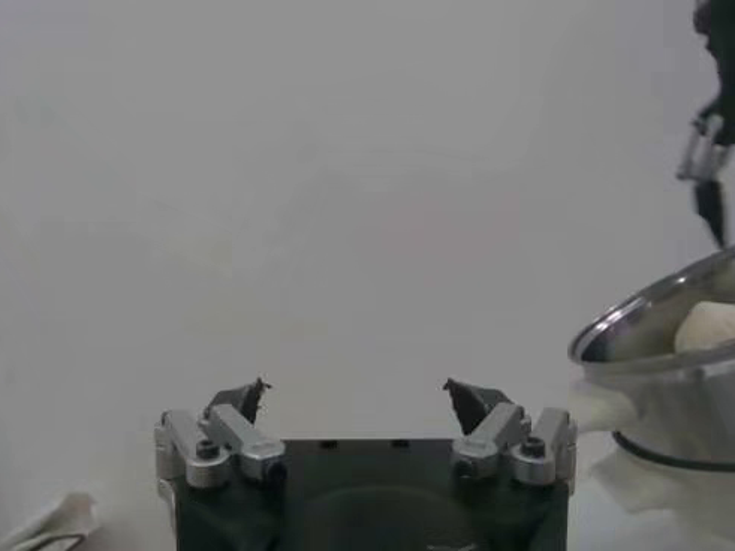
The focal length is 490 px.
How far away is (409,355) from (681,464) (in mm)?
382

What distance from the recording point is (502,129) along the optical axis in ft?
2.232

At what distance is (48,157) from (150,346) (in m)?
0.319

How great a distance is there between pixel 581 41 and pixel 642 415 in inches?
21.36

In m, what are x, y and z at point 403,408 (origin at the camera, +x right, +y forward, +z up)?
(0.047, 0.675, -0.180)

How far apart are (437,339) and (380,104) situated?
329 millimetres

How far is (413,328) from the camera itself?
0.676 metres

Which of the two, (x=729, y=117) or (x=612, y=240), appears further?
(x=612, y=240)

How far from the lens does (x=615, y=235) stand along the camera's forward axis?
691mm

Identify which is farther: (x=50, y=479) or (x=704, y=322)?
(x=50, y=479)

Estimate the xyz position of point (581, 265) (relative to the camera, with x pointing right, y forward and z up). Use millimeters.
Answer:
(288, 690, 13)

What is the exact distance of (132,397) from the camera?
0.679 meters

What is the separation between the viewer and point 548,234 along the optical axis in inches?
27.15

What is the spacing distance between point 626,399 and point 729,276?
22.6cm

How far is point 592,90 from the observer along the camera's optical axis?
689mm

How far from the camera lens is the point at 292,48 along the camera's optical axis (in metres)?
0.677

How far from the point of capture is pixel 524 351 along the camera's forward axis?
2.216 ft

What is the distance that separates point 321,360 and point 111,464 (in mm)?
342

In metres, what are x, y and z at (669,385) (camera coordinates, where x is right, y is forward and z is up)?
(0.181, 0.308, -0.066)

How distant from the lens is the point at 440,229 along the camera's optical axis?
67.7cm
